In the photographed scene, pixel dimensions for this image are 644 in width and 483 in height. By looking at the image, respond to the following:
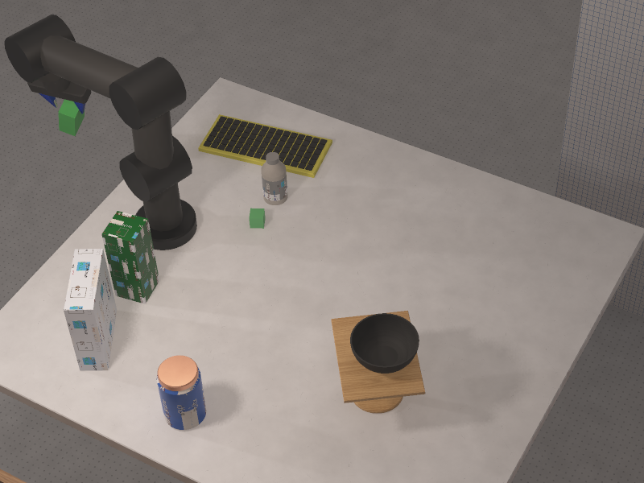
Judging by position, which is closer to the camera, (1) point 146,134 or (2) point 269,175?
(1) point 146,134

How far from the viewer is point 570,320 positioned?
9.172 feet

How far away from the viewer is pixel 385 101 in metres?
4.508

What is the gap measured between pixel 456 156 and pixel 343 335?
5.871 feet

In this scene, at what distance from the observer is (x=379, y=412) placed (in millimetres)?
2642

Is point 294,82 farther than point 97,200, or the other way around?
point 294,82

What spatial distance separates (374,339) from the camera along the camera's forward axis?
2604 millimetres

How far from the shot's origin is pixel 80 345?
8.797ft

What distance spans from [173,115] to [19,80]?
602 mm

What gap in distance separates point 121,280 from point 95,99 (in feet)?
6.101

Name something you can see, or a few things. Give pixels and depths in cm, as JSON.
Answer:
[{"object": "keyboard", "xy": [263, 141], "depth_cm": 318.7}, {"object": "block", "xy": [69, 117], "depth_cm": 305.6}]

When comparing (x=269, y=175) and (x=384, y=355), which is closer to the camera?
(x=384, y=355)

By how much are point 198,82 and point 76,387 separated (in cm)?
208.1

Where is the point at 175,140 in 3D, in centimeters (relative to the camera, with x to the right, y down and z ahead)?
(-32.1, -22.1, 285.5)

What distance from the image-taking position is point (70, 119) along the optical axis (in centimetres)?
306.2

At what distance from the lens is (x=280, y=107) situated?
3.296 meters

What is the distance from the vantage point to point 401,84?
4.564 meters

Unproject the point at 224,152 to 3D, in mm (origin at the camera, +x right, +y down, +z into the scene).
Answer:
(-235, -216, 3168)
